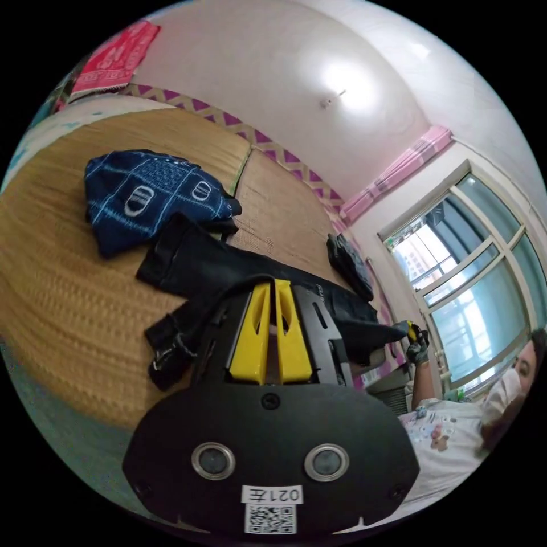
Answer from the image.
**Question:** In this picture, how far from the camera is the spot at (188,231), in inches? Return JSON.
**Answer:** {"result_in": 12.4}

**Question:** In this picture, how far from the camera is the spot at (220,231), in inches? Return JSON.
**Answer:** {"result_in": 16.5}

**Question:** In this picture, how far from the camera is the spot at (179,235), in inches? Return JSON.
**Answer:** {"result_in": 11.5}

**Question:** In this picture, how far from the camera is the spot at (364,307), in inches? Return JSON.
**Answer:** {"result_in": 33.3}

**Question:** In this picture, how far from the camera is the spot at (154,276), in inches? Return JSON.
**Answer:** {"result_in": 9.5}

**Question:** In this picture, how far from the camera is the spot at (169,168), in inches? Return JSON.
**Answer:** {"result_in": 12.2}

